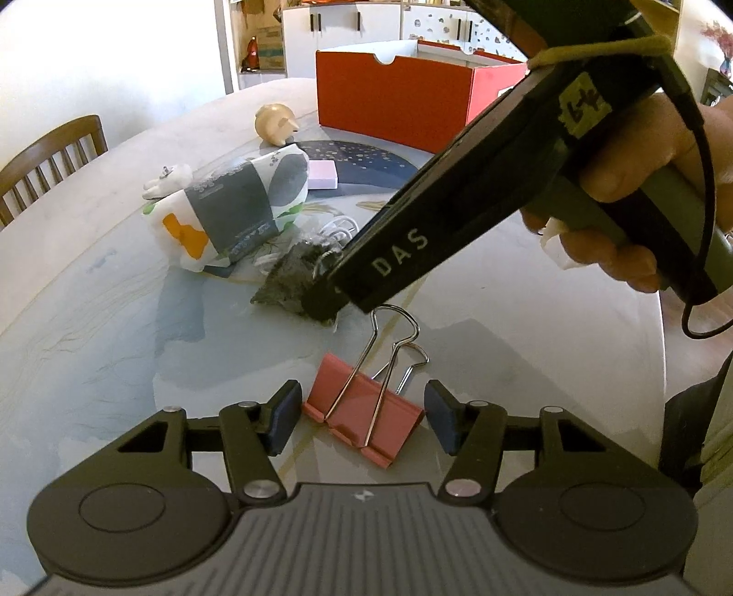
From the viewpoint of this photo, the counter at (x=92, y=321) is 197 mm away.
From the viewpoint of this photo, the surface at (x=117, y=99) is 785 mm away.
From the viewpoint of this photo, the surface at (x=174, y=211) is 179 mm away.
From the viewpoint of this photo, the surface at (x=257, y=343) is 190 mm away.
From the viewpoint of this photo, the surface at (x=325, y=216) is 271 mm away.
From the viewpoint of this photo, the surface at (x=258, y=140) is 390 mm away.
